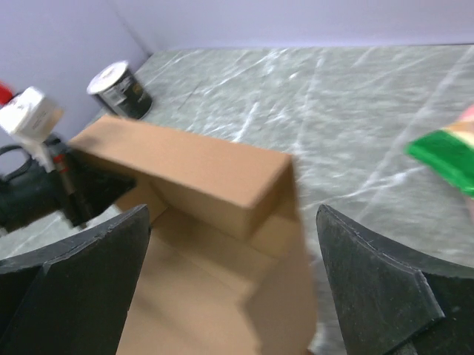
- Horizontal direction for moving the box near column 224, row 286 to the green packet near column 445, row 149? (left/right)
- right
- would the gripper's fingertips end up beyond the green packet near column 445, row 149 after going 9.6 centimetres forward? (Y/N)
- N
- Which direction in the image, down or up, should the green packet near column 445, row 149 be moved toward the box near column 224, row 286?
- down
